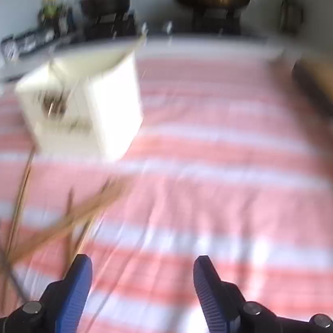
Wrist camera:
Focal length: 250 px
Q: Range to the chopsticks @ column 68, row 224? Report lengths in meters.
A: 0.266 m
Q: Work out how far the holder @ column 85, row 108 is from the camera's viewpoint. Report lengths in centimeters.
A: 28.4 cm
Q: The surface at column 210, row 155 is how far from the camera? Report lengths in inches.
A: 13.5 in
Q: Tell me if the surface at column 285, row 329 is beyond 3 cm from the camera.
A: Yes
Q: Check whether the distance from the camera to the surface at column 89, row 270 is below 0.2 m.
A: Yes
